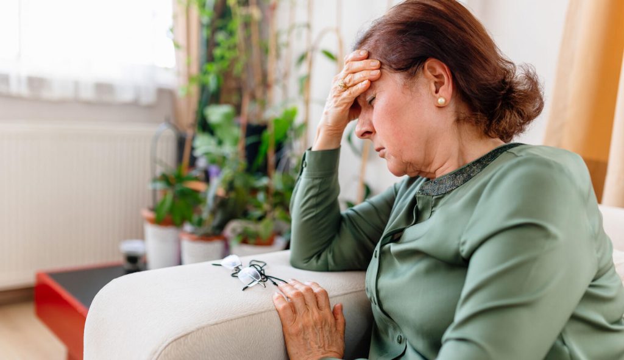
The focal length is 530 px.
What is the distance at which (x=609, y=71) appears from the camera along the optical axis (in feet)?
4.39

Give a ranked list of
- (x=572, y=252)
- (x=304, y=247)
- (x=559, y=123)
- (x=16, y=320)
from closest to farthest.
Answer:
(x=572, y=252) → (x=304, y=247) → (x=559, y=123) → (x=16, y=320)

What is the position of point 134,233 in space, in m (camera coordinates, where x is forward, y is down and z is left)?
(2.83, 0.29, 0.95)

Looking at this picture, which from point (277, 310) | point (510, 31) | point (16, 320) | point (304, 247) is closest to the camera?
point (277, 310)

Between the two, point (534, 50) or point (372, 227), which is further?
point (534, 50)

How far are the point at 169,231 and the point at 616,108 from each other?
1802mm

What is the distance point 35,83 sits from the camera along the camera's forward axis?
250 centimetres

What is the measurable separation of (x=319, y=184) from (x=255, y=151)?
1532 mm

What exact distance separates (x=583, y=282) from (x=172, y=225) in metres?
2.00

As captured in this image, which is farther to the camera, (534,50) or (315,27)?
(315,27)

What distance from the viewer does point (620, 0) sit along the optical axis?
1.30m

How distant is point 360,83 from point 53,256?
7.18 ft

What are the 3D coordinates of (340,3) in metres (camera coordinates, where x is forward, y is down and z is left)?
(2.43, -0.80, -0.13)

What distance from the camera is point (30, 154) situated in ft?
8.01

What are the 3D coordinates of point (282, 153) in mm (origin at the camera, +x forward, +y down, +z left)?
(2842, -140, 158)

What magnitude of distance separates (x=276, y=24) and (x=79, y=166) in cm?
128

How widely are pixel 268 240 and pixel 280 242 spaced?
77 mm

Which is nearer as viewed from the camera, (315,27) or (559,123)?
(559,123)

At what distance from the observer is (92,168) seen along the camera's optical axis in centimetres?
263

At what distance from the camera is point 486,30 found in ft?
2.95

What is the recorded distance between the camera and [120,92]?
275 cm

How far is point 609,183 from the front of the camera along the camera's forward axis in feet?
4.23

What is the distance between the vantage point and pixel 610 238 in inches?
41.5
